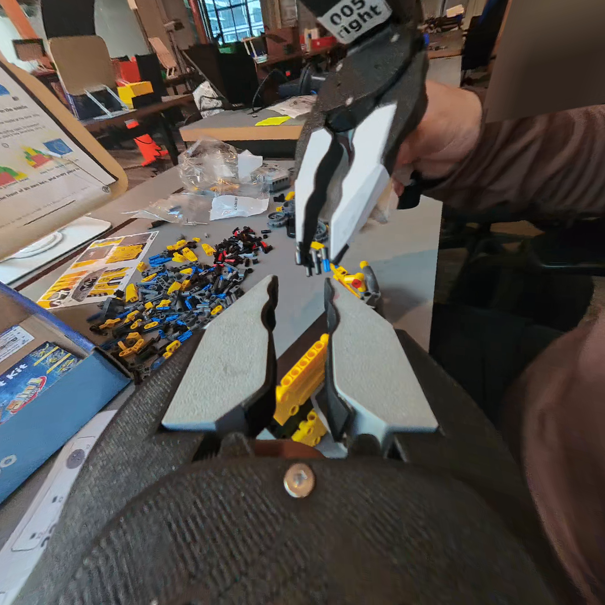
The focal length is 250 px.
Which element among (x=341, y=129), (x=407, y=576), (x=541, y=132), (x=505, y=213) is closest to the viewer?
(x=407, y=576)

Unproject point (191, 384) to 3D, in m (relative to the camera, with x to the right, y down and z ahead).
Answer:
(-0.032, 0.024, 0.073)

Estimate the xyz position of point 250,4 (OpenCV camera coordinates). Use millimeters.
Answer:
(-985, -5705, 4855)

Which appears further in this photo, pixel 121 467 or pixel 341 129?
pixel 341 129

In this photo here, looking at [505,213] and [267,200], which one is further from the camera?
[267,200]

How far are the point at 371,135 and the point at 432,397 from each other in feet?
0.529

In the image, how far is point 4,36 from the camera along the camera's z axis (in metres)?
3.722

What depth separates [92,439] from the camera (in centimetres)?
21.8

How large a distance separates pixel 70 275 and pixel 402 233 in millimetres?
529

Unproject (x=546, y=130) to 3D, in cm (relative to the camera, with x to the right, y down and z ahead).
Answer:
(21.2, -15.0, 22.1)

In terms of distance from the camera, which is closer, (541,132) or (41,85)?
(541,132)

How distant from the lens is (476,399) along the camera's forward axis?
0.987 ft

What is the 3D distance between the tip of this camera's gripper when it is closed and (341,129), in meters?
0.130

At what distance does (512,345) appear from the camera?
1.078ft

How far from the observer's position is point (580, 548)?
0.154m

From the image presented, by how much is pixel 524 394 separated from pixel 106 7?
8314mm

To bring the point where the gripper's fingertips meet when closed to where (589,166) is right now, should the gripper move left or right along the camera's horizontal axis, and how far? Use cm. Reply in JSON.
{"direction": "right", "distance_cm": 26.6}

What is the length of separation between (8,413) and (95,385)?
0.096 meters

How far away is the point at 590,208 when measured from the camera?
261 mm

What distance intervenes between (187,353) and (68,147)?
0.595m

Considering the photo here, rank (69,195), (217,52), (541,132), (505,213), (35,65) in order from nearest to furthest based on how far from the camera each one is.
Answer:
(541,132)
(505,213)
(69,195)
(217,52)
(35,65)

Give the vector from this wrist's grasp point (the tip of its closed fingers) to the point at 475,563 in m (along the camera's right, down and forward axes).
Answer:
(0.028, 0.056, -0.112)

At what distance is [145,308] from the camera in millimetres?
323

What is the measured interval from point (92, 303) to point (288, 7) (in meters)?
7.101

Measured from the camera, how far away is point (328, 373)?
0.077 meters

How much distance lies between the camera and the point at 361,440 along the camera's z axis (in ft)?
0.195

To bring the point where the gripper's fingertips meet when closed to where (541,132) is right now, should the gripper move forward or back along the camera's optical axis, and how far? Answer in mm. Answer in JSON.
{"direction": "forward", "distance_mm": 69}
